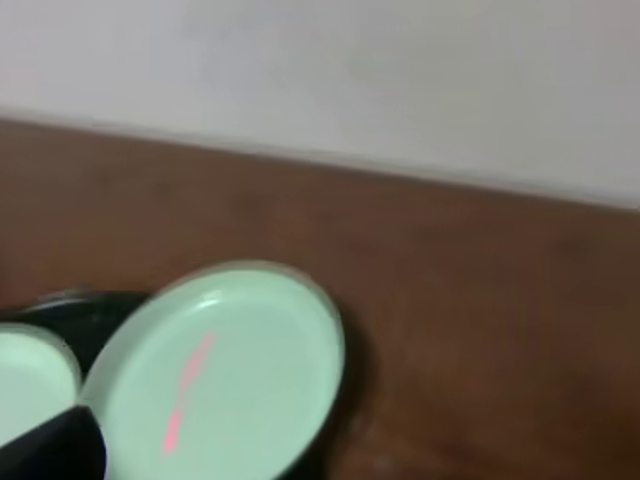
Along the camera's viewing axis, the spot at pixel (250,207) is 59.9 centimeters out.
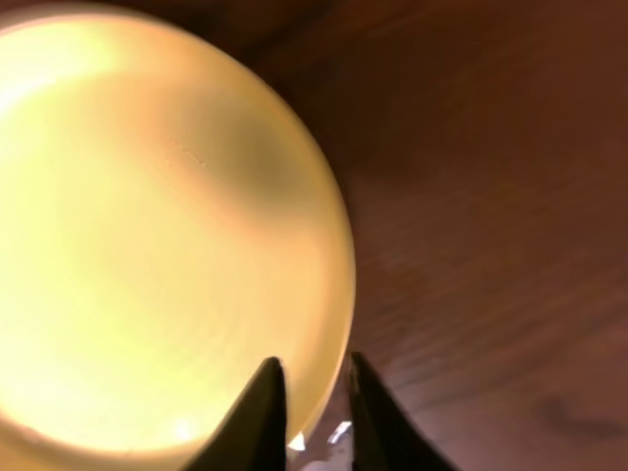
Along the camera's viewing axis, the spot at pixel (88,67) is 16.1 centimeters out.
